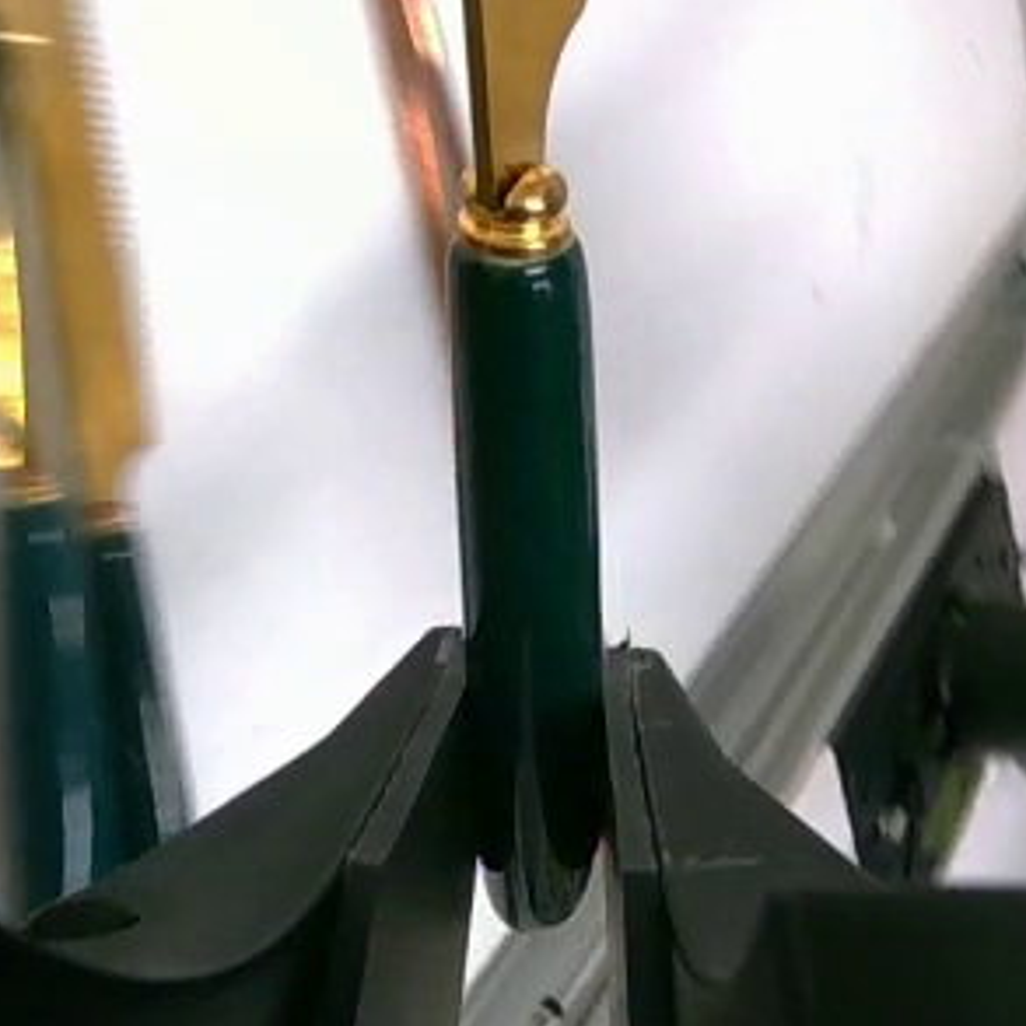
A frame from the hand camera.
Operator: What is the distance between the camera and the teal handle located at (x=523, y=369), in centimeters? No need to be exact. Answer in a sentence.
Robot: The camera sees the teal handle located at (x=523, y=369) at a depth of 10 cm.
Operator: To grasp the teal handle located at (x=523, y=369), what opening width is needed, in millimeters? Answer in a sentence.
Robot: For the teal handle located at (x=523, y=369), the width is 11 mm.
